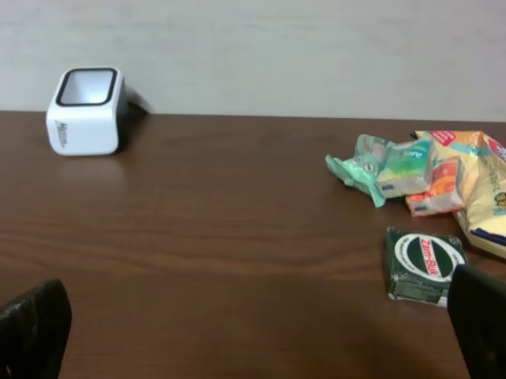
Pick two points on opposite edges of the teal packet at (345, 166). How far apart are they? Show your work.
Real size ≈ 5.9 cm
Edges: (327, 164), (378, 171)
Size in pixels = √((378 − 327)² + (171 − 164)²) = 51 px
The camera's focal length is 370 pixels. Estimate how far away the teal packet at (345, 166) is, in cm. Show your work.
Depth = focal length × real size / size in pixels = 370 × 5.9 / 51 = 42.8 cm
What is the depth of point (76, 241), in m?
0.357
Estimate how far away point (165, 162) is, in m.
0.486
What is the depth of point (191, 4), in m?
0.533
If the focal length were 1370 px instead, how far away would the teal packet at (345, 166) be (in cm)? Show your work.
Depth = focal length × real size / size in pixels = 1370 × 5.9 / 51 = 158.5 cm
